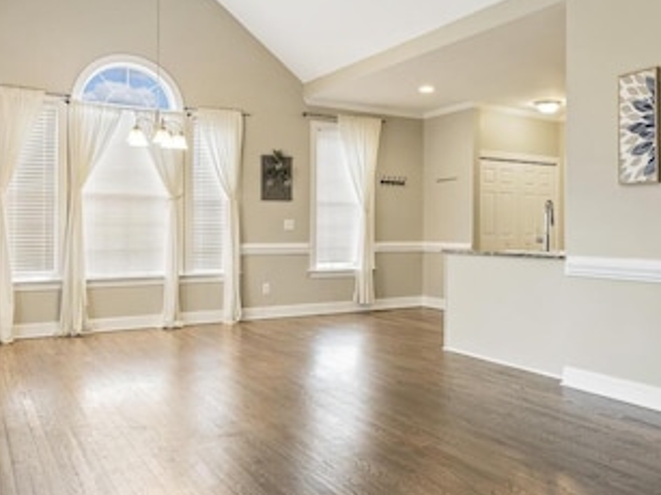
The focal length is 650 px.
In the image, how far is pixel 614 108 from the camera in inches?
156

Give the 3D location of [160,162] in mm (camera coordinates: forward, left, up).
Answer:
(7406, 1825, 942)

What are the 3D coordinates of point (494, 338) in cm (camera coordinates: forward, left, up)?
(522, -136, -75)

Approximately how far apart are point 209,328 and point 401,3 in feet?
13.1

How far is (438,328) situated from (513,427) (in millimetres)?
3612

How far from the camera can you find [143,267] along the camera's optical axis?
24.5 feet

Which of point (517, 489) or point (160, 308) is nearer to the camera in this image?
point (517, 489)

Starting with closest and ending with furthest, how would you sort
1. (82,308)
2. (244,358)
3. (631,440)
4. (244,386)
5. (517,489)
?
(517,489) < (631,440) < (244,386) < (244,358) < (82,308)

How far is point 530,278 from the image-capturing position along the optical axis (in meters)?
4.83

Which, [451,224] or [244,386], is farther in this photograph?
[451,224]

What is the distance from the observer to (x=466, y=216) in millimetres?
8295

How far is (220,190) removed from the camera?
7.80 meters

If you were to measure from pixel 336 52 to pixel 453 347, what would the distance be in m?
3.57

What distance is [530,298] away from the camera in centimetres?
483

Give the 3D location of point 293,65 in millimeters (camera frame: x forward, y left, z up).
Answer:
(8043, 408, 2237)

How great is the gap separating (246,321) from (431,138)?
356 centimetres

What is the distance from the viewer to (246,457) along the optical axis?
3228mm

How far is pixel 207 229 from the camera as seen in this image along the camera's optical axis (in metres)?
7.78

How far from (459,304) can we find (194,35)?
445 centimetres

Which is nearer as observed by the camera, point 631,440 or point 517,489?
point 517,489

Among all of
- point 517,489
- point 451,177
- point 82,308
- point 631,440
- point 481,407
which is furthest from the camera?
point 451,177

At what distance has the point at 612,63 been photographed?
13.0ft

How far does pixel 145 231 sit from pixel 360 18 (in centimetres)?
330
